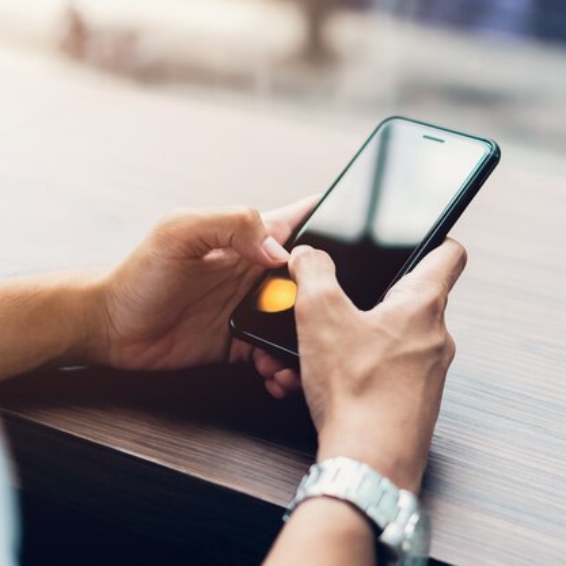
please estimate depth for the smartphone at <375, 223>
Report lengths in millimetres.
roughly 627 millimetres
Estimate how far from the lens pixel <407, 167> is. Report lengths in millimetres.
roughly 644 millimetres
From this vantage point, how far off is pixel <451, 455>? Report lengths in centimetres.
roughly 56.4 centimetres
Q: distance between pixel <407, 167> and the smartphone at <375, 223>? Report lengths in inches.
roughly 1.4 inches
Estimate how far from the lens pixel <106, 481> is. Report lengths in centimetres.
roughly 57.1 centimetres
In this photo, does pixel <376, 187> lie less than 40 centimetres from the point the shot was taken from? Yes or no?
no
